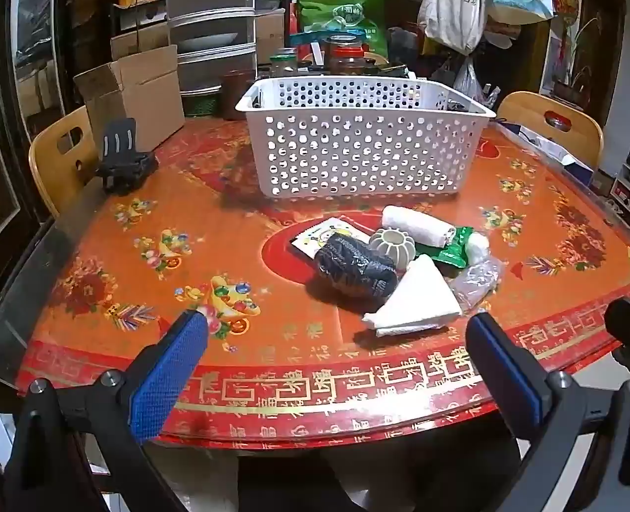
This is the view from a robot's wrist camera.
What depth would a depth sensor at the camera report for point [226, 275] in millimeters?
The distance between the lens and point [226, 275] is 288 millimeters.
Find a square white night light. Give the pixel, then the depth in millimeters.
I don't see any square white night light in this image.
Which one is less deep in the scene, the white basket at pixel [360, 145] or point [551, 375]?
Looking at the white basket at pixel [360, 145] and point [551, 375], the camera sits closer to point [551, 375].
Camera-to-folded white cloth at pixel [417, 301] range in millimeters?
The camera is separated from the folded white cloth at pixel [417, 301] by 225 millimeters.
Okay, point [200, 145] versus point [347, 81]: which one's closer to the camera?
Between point [200, 145] and point [347, 81], the lens is nearest to point [347, 81].
